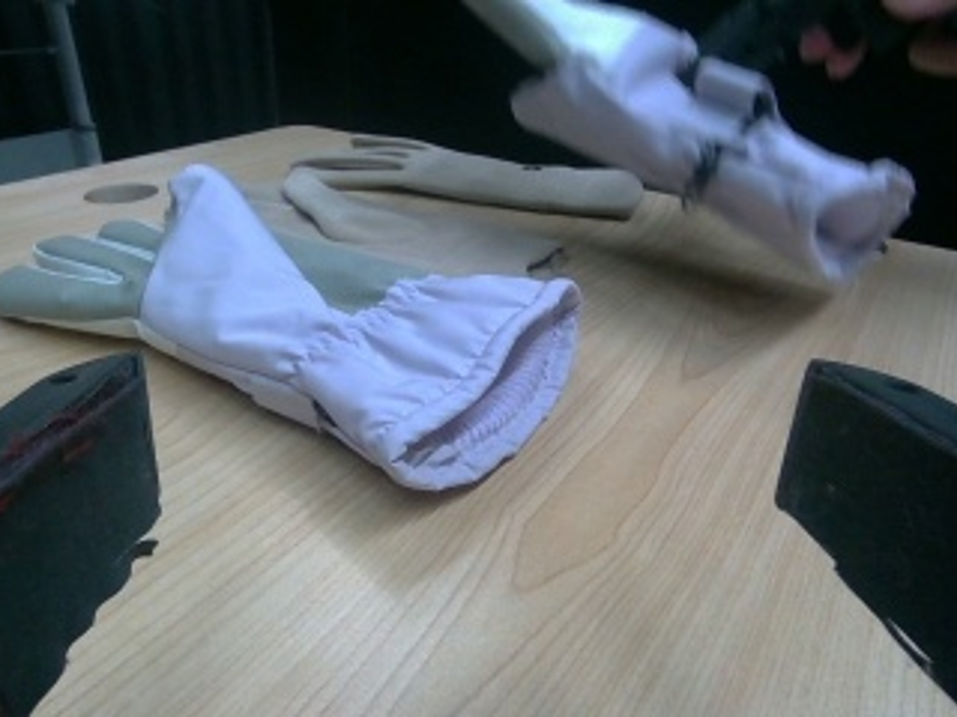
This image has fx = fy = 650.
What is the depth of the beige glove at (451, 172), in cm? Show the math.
True size ~ 23.1 cm
Opposite edges: (313, 156), (640, 195)
Apparent size = sqrt((640 - 313)**2 + (195 - 156)**2) = 329 px
Distance = focal length * true size / apparent size = 650 * 23.1 / 329 = 45.6 cm
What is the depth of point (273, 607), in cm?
15.8
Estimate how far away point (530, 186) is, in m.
0.433
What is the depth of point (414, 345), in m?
0.202
